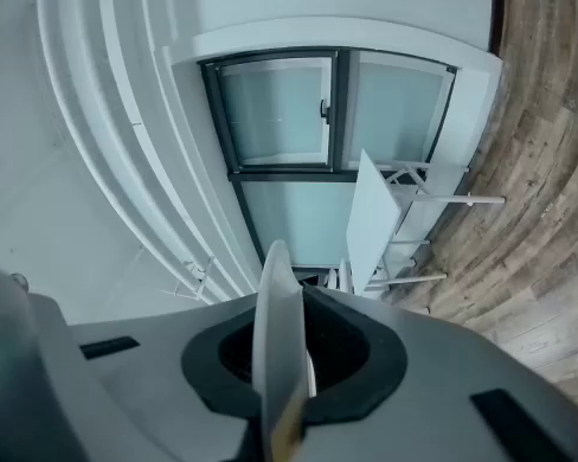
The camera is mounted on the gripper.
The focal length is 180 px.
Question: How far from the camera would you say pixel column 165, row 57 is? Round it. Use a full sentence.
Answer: Pixel column 165, row 57 appears at a camera distance of 22 inches.

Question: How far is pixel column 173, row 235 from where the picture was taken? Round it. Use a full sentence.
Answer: From the lens, pixel column 173, row 235 is about 47 inches away.

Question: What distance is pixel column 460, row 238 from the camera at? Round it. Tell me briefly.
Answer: Pixel column 460, row 238 is at a depth of 37 inches.

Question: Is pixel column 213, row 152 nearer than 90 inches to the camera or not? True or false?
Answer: true

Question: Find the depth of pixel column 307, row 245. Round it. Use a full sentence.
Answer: The camera is separated from pixel column 307, row 245 by 89 inches.

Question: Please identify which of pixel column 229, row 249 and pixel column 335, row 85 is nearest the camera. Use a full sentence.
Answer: Out of pixel column 229, row 249 and pixel column 335, row 85, closest to the camera is pixel column 335, row 85.

